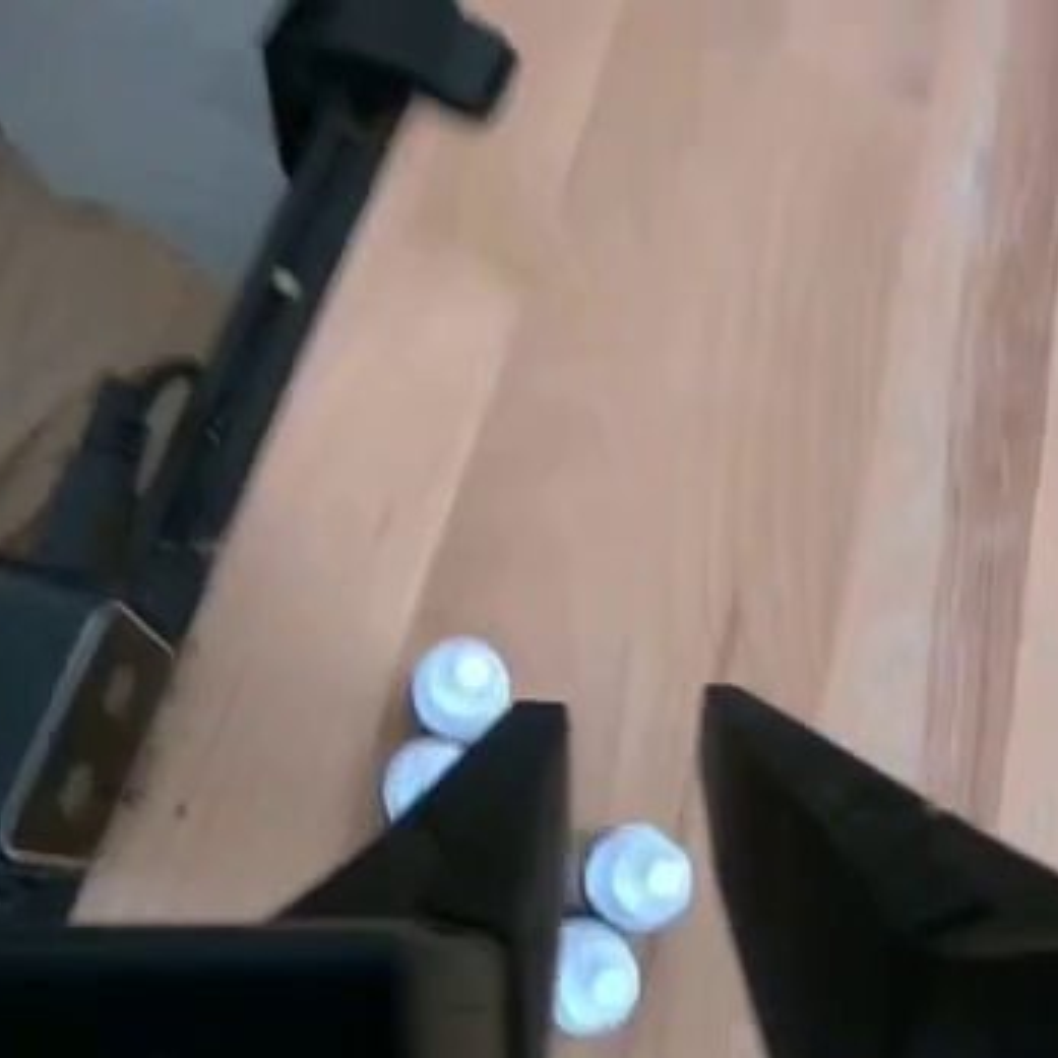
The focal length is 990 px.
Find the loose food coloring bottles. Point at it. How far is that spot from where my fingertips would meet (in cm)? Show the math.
Where the fingertips would meet: at (637, 721), depth: about 10.9 cm
Loose food coloring bottles: at (599, 885), depth: about 17.0 cm
Ahead = object depth - fingertip depth = 17.0 - 10.9 = 6.1 cm
Right of the fingertips: about -0.1 cm
Down from the fingertips: about 3.9 cm
Total distance = sqrt(ahead^2 + right^2 + down^2) = sqrt(6.1^2 + (-0.1)^2 + 3.9^2) = 7.2 cm
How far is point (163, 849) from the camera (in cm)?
19.3
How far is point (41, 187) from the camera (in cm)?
48.4
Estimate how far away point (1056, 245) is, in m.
0.28
